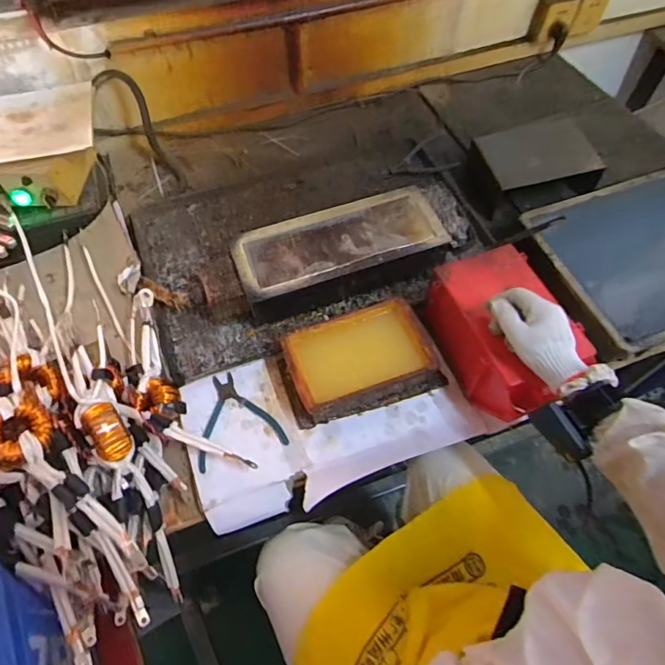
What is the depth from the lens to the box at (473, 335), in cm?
67.7
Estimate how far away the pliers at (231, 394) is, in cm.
68.0
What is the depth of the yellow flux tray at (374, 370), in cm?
69.1
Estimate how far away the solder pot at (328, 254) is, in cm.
77.4
